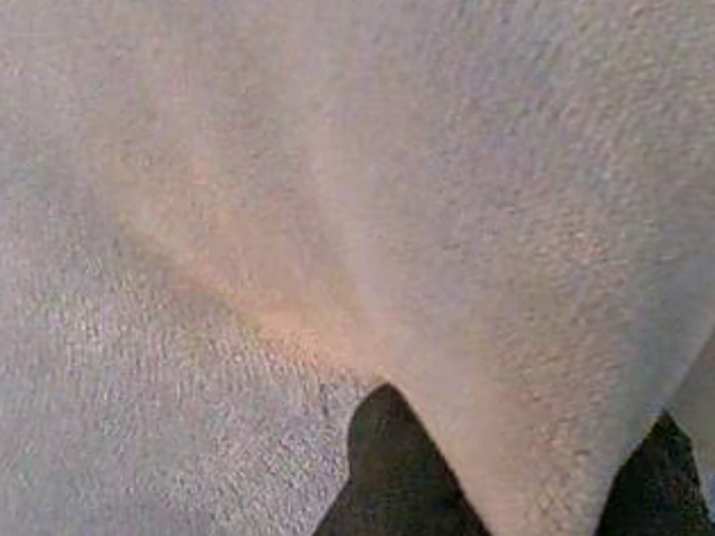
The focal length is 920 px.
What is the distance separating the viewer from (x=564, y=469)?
0.211ft

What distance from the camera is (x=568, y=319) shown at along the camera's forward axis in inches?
2.46

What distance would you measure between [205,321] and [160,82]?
0.097 feet

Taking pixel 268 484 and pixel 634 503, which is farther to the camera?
pixel 268 484

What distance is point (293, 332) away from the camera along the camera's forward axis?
0.335 feet

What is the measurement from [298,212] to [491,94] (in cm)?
2.5

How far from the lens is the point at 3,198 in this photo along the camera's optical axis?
115 mm

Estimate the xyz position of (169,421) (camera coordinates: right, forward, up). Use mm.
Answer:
(-23, 112, -19)

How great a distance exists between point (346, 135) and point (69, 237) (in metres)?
0.06

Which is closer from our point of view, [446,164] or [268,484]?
[446,164]

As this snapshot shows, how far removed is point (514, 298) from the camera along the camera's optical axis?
0.206 feet

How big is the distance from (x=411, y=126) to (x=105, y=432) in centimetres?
6.9

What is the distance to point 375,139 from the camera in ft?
0.22

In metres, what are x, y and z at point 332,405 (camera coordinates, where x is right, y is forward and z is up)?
(-0.003, 0.104, -0.016)

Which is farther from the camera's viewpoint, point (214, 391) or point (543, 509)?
point (214, 391)

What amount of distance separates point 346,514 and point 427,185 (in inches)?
0.98

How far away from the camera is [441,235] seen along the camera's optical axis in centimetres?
6.4

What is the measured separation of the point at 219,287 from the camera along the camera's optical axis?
0.344ft

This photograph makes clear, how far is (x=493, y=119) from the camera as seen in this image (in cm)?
6.1

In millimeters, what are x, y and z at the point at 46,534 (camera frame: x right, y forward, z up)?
(-40, 121, -35)
